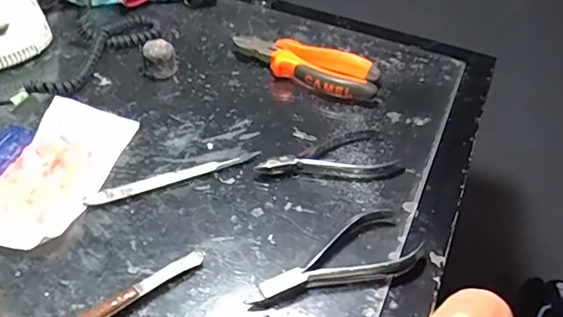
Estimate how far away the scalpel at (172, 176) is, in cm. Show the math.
Edges: (83, 202), (261, 151)
Real size across the line of sight ≈ 14.3 cm
Size in pixels = √((261 − 83)² + (202 − 151)²) = 185 px
Focal length ≈ 500 px
Depth = focal length × real size ÷ size in pixels = 500 × 14.3 ÷ 185 = 38.6 cm
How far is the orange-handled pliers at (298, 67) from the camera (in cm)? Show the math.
Edges: (236, 49), (379, 80)
Real size across the line of sight ≈ 14.7 cm
Size in pixels = √((379 − 236)² + (80 − 49)²) = 146 px
Depth = focal length × real size ÷ size in pixels = 500 × 14.7 ÷ 146 = 50.3 cm
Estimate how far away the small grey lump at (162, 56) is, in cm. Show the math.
Edges: (159, 38), (159, 80)
Real size across the line of sight ≈ 4.1 cm
Size in pixels = 80 − 38 = 42 px
Depth = focal length × real size ÷ size in pixels = 500 × 4.1 ÷ 42 = 48.8 cm
